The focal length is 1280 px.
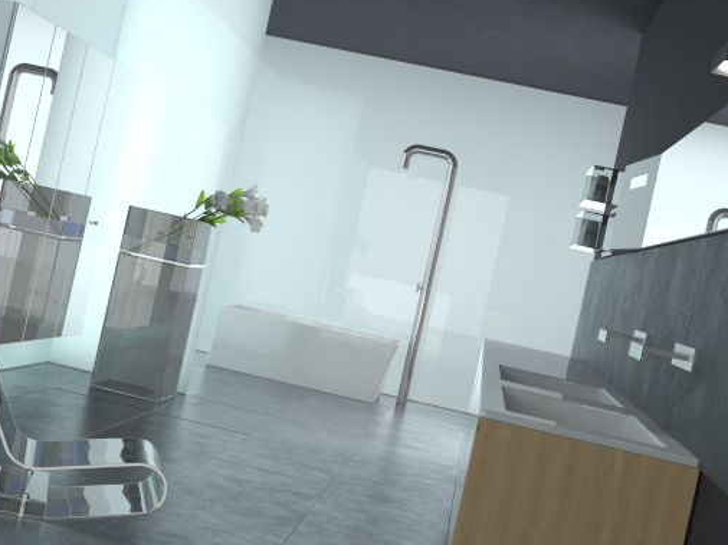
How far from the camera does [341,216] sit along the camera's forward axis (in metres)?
14.7

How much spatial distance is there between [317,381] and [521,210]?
3.10m

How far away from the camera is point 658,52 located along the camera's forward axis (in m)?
8.90

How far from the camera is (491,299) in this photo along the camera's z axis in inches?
571

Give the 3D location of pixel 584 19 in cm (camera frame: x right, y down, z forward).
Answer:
(181, -208, 1049)

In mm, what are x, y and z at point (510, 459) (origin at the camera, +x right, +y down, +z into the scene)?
(484, 621, 4272)

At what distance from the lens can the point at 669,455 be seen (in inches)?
166

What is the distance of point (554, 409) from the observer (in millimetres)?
5457

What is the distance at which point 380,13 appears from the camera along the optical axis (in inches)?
476

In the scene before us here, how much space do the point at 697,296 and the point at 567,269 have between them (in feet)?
31.3

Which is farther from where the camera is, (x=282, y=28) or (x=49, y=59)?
(x=282, y=28)

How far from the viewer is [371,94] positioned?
48.1 feet

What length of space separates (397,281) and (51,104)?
6.56 metres

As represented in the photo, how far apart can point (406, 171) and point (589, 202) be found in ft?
18.3

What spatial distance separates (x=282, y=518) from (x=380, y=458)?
9.67ft

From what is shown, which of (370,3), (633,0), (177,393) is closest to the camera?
(633,0)

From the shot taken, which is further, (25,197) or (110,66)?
(110,66)

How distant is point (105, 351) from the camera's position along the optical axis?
10.2 m

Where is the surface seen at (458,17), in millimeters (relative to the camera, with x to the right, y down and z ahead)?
(853, -2308, 11529)

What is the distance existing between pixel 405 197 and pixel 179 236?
4900 mm

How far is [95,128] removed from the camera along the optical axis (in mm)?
9730

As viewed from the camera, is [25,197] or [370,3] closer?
[25,197]

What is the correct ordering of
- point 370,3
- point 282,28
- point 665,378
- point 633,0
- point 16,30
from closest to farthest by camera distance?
1. point 665,378
2. point 16,30
3. point 633,0
4. point 370,3
5. point 282,28
